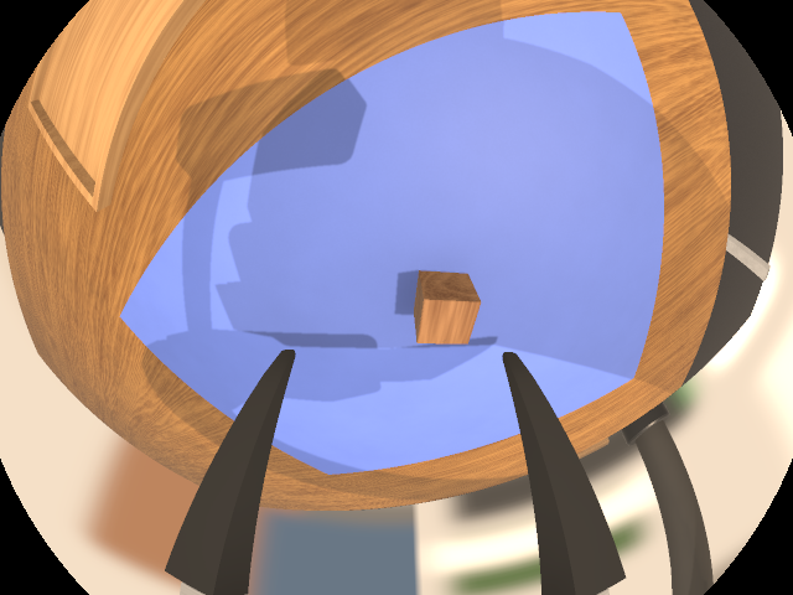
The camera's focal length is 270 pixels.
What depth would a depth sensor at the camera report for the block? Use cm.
9 cm
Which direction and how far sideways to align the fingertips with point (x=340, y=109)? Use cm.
left: 2 cm
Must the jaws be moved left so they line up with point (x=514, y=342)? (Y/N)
N
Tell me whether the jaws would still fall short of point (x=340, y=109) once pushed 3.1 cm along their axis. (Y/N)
N
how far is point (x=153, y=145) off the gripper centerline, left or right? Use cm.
left: 11 cm
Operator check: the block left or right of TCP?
right
